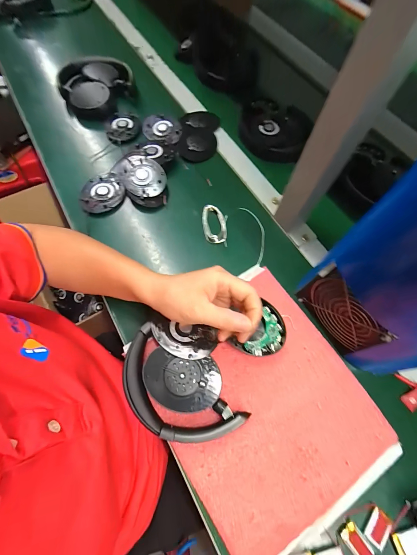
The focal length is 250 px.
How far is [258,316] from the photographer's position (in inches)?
9.72

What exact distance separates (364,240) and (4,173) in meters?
1.012

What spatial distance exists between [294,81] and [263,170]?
754 millimetres

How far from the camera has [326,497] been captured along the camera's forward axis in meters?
0.269

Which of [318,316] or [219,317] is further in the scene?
[318,316]

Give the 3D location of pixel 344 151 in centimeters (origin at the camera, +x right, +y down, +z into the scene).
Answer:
(15.8, -14.7, 29.0)

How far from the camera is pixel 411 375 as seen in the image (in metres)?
0.330

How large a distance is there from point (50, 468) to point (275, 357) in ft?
0.834

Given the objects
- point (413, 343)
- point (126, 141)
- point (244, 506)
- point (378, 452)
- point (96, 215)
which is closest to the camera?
point (413, 343)

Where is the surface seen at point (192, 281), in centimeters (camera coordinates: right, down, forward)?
(-1.7, 0.4, 25.5)

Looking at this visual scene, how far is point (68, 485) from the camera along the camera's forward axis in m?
0.218

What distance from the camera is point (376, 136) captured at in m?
0.480

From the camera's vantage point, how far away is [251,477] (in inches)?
10.78

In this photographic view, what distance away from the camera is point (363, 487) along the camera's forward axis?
28.0cm

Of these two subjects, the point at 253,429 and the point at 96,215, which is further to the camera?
the point at 96,215

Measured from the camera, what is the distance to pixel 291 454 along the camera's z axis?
0.931ft

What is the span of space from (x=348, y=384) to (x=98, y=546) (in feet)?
1.019

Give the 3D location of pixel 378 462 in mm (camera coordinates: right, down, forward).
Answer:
(196, 213, 287)

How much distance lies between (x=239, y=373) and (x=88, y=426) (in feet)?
0.580

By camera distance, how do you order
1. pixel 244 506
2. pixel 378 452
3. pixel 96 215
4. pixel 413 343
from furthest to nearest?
pixel 96 215, pixel 378 452, pixel 244 506, pixel 413 343

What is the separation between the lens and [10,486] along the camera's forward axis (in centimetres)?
17.2

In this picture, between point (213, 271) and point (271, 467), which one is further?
point (271, 467)

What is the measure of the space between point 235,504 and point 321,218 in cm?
40.5
